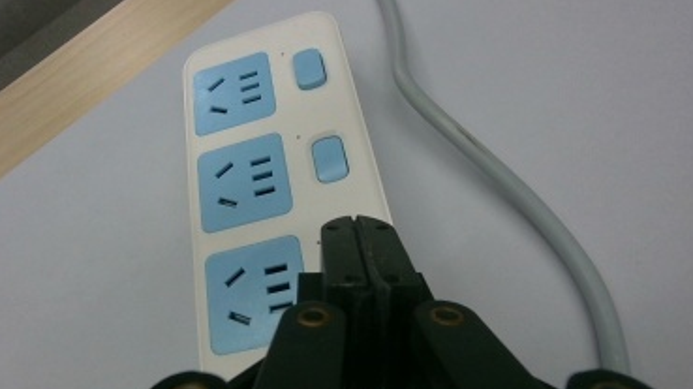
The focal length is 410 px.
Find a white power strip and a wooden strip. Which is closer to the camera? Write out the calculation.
White power strip: at (284, 173), depth ≈ 14.7 cm
Wooden strip: at (47, 98), depth ≈ 26.8 cm
Compare the depths: 14.7 < 26.8
Closer to the camera: white power strip
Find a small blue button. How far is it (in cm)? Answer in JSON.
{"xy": [308, 61], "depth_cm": 16.3}
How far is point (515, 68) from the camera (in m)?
0.178
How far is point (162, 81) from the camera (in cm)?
22.0
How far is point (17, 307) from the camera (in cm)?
18.6
